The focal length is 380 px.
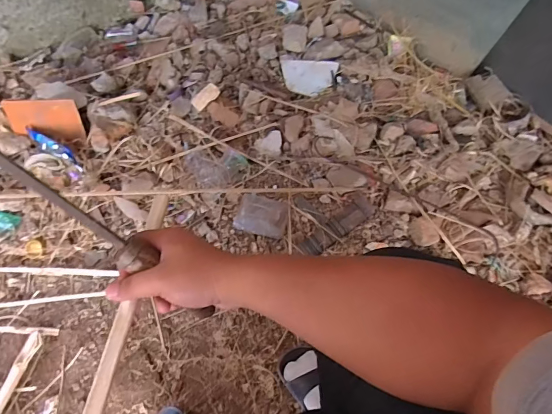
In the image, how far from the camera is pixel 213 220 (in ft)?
2.961

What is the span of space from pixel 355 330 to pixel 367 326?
0.036 ft

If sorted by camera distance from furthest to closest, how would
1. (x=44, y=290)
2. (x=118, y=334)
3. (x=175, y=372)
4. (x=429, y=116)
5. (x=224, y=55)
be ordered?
(x=224, y=55) → (x=429, y=116) → (x=44, y=290) → (x=175, y=372) → (x=118, y=334)

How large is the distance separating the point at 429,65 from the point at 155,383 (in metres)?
1.042

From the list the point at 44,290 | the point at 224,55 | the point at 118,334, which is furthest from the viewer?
the point at 224,55

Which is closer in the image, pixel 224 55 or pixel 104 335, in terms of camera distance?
pixel 104 335

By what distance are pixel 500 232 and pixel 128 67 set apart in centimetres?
106.1

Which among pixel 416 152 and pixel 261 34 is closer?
pixel 416 152

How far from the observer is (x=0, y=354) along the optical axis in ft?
2.673

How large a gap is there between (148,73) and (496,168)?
968 millimetres

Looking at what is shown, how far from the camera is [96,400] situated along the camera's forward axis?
0.340m

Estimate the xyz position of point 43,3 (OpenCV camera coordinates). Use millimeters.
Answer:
(-696, -609, 1133)

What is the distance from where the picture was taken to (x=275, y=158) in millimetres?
965

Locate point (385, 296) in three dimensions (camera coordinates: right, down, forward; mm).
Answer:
(85, 69, 293)

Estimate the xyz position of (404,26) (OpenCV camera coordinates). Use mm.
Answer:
(364, -511, 1073)

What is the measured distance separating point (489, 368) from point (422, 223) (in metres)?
0.599

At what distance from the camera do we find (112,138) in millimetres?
964

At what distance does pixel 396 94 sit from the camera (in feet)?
3.351

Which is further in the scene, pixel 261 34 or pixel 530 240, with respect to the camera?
pixel 261 34

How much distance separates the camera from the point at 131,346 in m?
0.782

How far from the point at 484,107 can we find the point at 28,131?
1150 millimetres

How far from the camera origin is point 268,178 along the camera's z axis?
961 millimetres

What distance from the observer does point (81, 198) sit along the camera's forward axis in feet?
3.010
